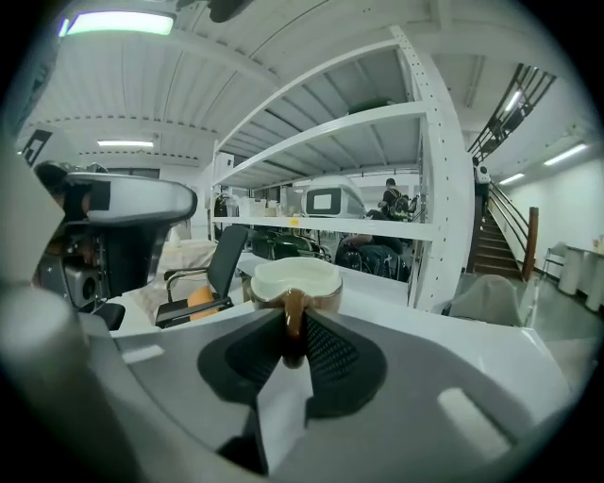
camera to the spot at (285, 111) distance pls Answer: 84 cm
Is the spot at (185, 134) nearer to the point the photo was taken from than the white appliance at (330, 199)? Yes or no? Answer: No
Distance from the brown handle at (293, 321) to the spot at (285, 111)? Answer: 125 cm
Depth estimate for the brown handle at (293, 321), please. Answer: 10 cm
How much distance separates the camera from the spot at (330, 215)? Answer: 72 cm
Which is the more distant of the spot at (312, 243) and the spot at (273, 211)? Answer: The spot at (273, 211)
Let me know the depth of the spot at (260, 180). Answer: 142 cm
